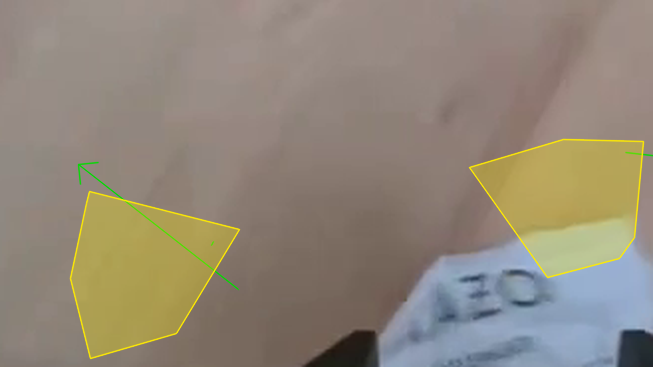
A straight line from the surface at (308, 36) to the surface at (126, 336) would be 69 millimeters long.
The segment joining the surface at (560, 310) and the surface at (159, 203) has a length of 84 millimeters.
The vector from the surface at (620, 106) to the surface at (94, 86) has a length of 107 millimeters.
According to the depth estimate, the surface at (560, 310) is 128 millimeters from the camera.
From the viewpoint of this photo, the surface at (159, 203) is 134 millimeters away.
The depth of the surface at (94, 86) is 135 millimeters.
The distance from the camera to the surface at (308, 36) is 135 millimeters.
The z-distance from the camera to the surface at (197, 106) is 135 millimeters.
